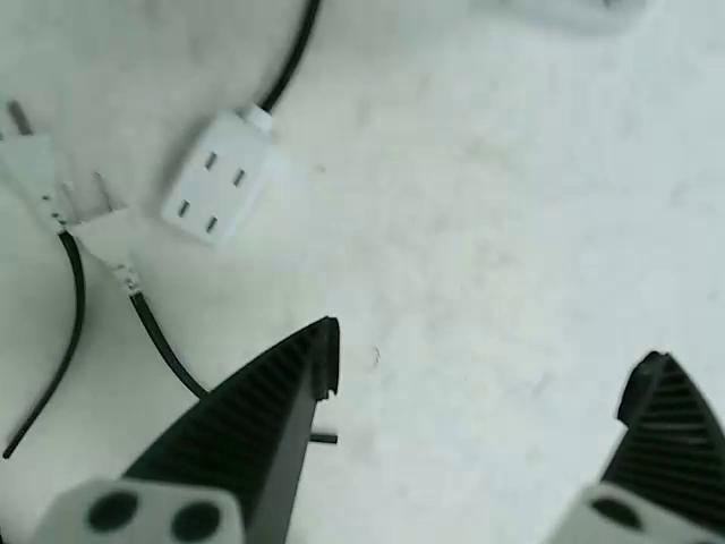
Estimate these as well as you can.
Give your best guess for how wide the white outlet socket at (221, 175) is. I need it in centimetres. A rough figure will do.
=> 3 cm.
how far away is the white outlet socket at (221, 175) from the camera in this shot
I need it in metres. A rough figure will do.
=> 0.22 m.
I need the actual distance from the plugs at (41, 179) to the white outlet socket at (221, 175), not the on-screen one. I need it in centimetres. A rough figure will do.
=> 8 cm.
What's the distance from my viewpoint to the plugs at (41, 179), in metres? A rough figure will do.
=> 0.22 m.
